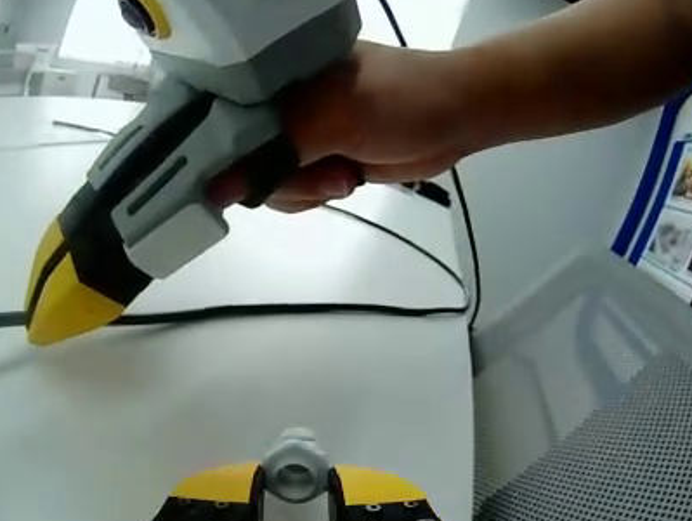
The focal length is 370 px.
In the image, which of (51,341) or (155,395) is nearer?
(51,341)

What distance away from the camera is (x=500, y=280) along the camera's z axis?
7.677 ft

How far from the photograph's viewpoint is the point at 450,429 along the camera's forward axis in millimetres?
204

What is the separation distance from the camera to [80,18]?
2.90 metres

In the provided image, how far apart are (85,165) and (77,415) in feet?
1.18

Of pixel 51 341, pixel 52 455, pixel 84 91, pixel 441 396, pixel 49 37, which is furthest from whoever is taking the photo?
pixel 49 37

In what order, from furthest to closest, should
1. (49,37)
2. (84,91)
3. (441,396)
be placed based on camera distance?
(49,37), (84,91), (441,396)

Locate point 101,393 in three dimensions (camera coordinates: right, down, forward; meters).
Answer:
(-0.100, 0.053, 0.120)

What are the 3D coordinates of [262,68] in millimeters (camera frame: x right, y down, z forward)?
(-23, -58, 97)

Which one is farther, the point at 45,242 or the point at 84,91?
the point at 84,91

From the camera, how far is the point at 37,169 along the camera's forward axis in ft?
0.93

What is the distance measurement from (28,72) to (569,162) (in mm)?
4253

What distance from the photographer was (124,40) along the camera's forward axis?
111.78 inches

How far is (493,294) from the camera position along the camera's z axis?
2.38 m

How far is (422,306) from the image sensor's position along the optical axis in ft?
1.21

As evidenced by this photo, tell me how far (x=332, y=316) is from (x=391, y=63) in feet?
0.62

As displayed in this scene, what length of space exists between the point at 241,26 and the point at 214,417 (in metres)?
0.15

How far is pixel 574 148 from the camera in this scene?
1.98m

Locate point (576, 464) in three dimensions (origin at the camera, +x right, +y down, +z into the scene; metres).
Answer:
(0.149, 0.117, 0.169)

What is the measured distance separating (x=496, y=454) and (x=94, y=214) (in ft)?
0.92

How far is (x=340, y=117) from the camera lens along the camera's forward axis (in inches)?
4.70

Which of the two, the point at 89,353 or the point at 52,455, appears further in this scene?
the point at 89,353

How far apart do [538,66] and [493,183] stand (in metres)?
2.29
